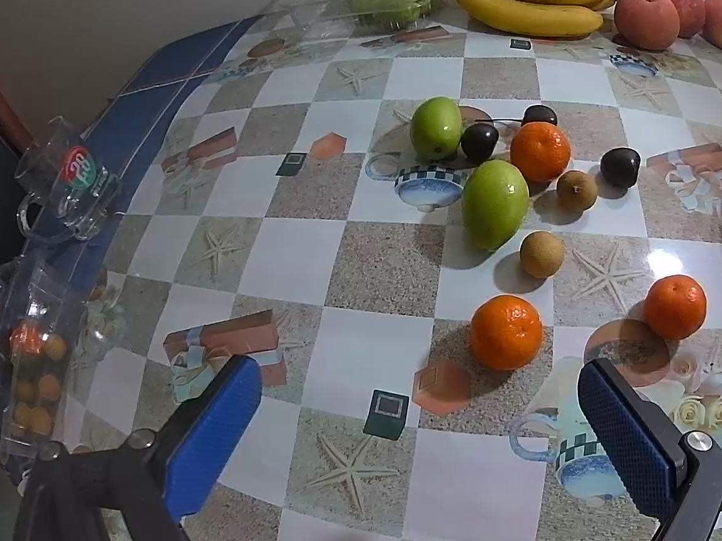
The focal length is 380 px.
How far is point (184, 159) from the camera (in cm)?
32.0
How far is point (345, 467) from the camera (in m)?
0.173
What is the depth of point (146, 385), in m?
0.209
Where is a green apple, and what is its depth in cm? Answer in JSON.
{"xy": [494, 197], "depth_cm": 20.7}
